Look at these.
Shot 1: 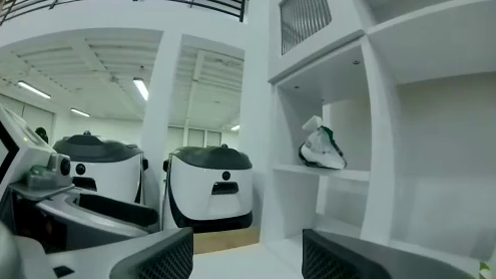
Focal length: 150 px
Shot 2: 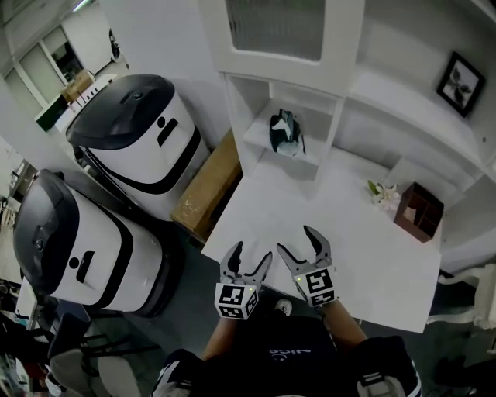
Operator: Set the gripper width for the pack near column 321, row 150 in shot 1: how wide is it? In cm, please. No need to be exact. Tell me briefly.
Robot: I'd estimate 7 cm.
